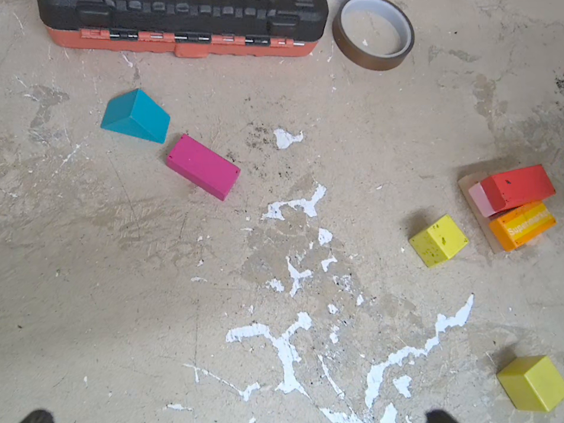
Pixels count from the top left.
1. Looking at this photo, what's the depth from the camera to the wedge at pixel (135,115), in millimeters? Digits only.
341
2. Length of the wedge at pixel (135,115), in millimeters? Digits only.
56
